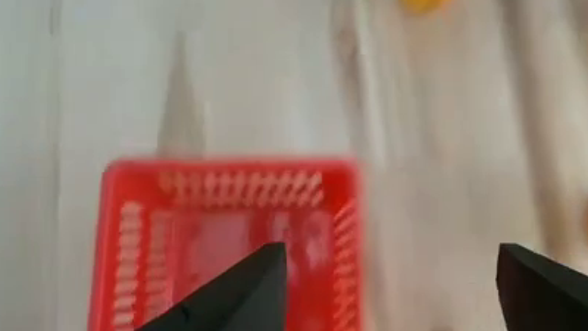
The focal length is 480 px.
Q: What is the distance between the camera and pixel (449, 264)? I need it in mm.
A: 249 millimeters
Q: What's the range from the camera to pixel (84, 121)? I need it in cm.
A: 28.6 centimeters
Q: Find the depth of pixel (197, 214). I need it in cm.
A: 26.4 centimeters
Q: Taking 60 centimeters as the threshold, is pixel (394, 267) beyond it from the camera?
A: No
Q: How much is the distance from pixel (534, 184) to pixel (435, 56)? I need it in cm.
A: 9.4 centimeters
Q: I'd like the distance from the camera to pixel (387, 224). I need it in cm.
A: 25.7 centimeters
